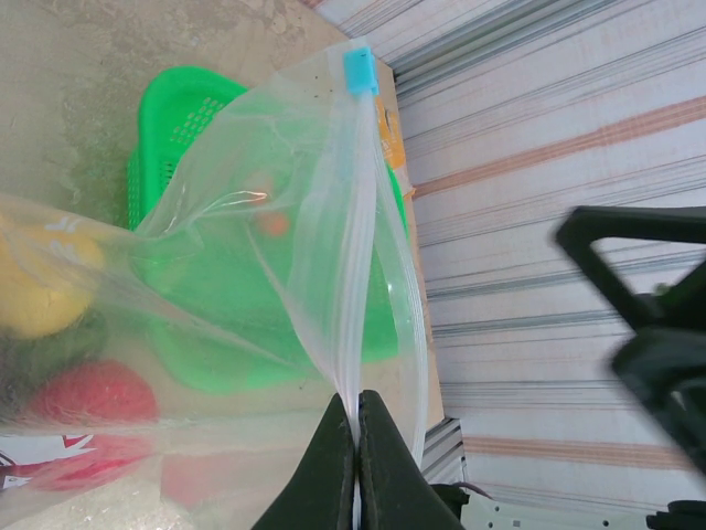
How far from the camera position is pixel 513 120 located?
0.80m

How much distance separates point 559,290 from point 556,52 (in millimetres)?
426

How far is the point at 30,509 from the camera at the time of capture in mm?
292

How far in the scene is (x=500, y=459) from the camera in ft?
2.65

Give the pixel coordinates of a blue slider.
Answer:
(360, 69)

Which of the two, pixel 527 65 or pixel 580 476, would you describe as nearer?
pixel 580 476

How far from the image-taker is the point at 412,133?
0.92 meters

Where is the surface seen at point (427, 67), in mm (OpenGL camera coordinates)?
(164, 404, -892)

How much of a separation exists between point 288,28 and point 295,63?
53 mm

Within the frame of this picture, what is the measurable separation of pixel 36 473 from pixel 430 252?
73.7cm

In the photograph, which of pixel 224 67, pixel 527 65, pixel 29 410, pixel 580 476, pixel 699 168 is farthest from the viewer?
pixel 527 65

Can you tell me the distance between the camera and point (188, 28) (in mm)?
475

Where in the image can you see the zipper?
(353, 221)

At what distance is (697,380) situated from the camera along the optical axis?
4.14 inches

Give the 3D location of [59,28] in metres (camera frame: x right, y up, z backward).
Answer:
(-0.247, 0.199, -0.362)

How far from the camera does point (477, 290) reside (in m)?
0.84

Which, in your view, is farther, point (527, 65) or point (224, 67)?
point (527, 65)

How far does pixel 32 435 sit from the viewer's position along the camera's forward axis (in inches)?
11.14

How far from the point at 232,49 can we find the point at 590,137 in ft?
1.96
